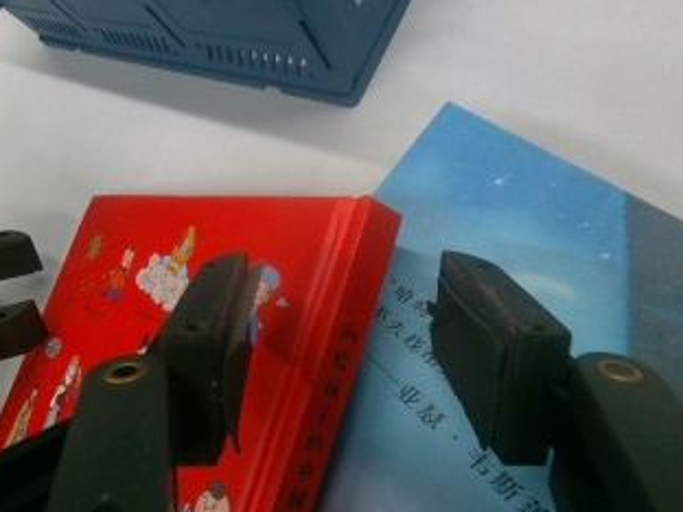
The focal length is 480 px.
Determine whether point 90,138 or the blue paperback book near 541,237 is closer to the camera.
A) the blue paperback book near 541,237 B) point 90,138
A

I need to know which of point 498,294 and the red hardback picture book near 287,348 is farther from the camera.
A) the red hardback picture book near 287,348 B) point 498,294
A

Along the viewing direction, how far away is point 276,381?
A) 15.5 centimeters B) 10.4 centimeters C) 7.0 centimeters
B

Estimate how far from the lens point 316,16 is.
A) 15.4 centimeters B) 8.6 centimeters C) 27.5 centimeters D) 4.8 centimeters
A

